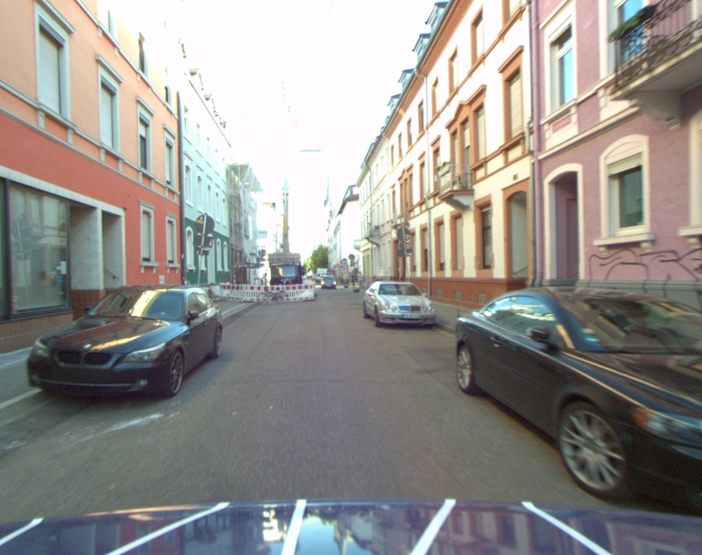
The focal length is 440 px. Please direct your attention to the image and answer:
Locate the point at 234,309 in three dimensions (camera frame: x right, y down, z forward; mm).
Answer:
(-5767, 1576, 20894)

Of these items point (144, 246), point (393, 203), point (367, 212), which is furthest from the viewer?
point (367, 212)

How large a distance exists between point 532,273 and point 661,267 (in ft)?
14.5

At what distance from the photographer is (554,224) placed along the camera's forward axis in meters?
11.7

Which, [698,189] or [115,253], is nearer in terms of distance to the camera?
[698,189]

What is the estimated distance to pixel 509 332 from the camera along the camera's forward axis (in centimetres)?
507

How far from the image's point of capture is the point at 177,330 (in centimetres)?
634

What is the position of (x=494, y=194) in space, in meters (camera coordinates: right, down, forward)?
(4.58, -2.69, 15.00)

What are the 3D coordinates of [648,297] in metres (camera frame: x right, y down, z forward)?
(5.24, 0.36, 8.54)

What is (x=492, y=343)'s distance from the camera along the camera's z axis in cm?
499

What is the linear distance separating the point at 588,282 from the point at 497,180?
5557 mm

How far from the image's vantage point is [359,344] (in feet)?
34.6

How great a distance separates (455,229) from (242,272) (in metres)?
21.6

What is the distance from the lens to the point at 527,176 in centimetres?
1292

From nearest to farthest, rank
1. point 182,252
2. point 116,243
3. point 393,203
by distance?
point 116,243 < point 182,252 < point 393,203

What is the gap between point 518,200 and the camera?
46.3 feet

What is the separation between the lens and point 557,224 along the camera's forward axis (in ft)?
38.7

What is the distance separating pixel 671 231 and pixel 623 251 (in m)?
1.20

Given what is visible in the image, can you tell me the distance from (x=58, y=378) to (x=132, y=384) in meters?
0.83

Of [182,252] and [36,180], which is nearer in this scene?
[36,180]

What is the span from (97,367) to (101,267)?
8.32 m

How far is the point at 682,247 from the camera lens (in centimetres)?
784
